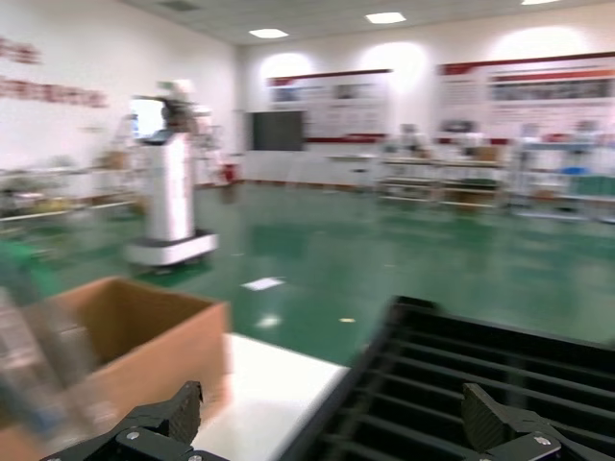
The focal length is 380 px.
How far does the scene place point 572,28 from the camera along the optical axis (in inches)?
228.39

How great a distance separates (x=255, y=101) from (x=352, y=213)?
3.98 metres

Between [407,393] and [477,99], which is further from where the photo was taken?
[477,99]

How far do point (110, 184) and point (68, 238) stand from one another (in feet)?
7.26

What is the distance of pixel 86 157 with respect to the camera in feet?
20.53

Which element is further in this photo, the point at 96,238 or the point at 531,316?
the point at 96,238

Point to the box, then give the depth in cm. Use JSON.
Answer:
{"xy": [144, 331], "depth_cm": 61.6}

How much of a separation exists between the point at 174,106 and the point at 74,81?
4009 millimetres

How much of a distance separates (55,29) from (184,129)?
4.27 m

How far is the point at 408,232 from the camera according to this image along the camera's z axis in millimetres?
4979

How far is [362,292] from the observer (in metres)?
2.92

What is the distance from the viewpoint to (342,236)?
4.67 meters

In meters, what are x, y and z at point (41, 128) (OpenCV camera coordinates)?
(-4.089, -1.601, 5.685)

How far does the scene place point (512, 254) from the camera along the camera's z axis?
4.05 metres

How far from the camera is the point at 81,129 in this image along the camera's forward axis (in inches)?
241.38

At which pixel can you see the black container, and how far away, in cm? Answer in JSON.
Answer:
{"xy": [501, 351], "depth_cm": 48.2}

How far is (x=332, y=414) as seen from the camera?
1.179 feet

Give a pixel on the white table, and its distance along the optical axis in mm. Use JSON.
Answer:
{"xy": [260, 380], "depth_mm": 626}

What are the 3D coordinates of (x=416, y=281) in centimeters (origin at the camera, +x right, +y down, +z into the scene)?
(90.5, 41.4, 318.4)

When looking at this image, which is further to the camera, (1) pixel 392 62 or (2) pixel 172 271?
(1) pixel 392 62
